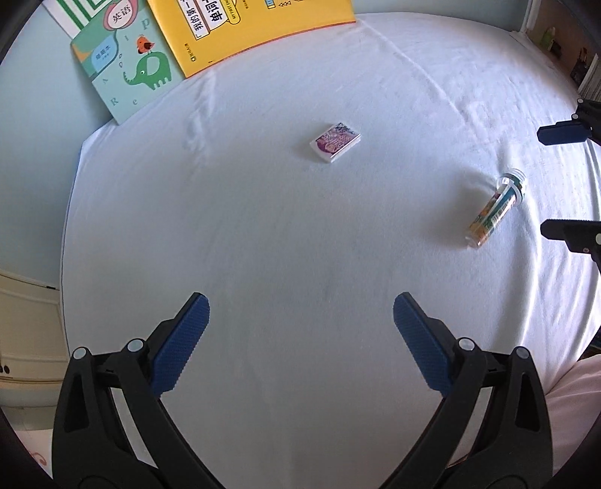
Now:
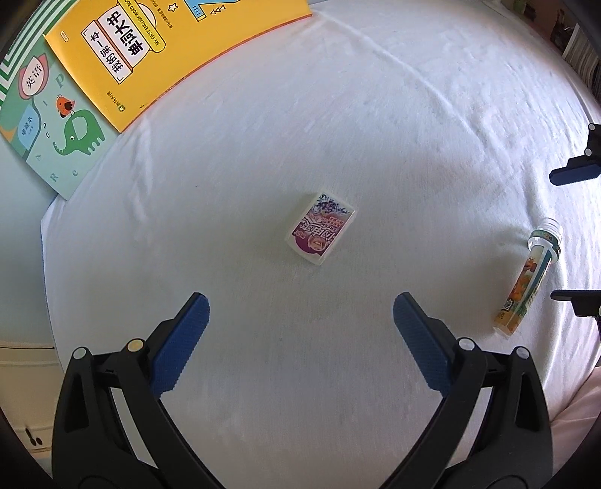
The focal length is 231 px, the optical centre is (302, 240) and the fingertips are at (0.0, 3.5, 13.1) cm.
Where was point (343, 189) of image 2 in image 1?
[354, 123]
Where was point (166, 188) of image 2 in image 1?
[225, 113]
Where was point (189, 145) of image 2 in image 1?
[249, 89]
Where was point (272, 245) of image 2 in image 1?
[300, 146]
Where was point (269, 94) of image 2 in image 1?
[314, 67]
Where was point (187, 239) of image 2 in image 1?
[235, 143]
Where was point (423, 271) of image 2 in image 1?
[405, 182]
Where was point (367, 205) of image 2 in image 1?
[370, 136]
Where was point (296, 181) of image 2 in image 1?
[323, 116]
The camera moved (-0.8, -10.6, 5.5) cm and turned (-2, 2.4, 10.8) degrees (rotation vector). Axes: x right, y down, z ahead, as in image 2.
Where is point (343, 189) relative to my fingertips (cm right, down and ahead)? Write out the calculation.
Same point in image 1: (354, 123)
Lens distortion: too large to triangulate
Depth ≈ 17.4 cm
Right of the camera ≈ 3.1 cm
Down from the camera ≈ -4.0 cm
From the fingertips = (right, down, depth) - fingertips = (3.1, -4.0, 17.4) - (0.0, 3.5, 13.1) = (3.1, -7.5, 4.3) cm
Between the fingers? no
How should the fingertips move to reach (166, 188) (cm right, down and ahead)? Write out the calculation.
Same point in image 1: (225, 113)
Lens distortion: too large to triangulate
Depth ≈ 19.6 cm
Right of the camera ≈ -13.6 cm
Down from the camera ≈ -5.2 cm
From the fingertips = (right, down, depth) - fingertips = (-13.6, -5.2, 19.6) - (0.0, 3.5, 13.1) = (-13.6, -8.7, 6.5) cm
Between the fingers? no
